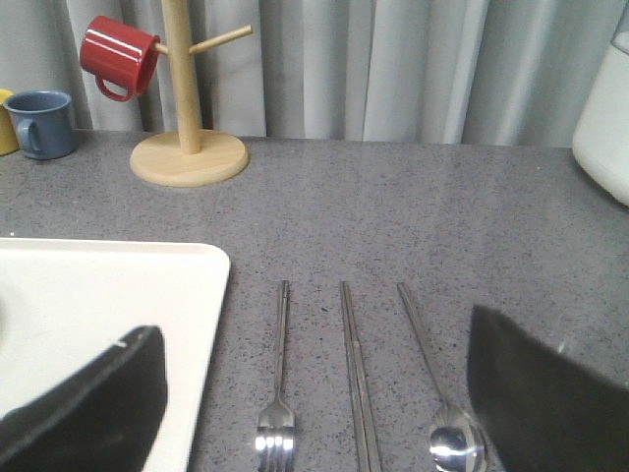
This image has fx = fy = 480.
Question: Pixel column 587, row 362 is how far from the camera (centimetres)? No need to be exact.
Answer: 38 centimetres

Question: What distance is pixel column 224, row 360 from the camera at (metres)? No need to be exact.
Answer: 0.37 metres

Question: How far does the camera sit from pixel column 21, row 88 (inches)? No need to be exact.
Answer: 27 inches

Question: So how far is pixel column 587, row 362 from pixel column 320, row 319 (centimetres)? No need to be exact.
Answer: 21 centimetres

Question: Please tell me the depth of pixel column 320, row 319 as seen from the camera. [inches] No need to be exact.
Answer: 16 inches

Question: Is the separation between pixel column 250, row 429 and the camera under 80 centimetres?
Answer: yes

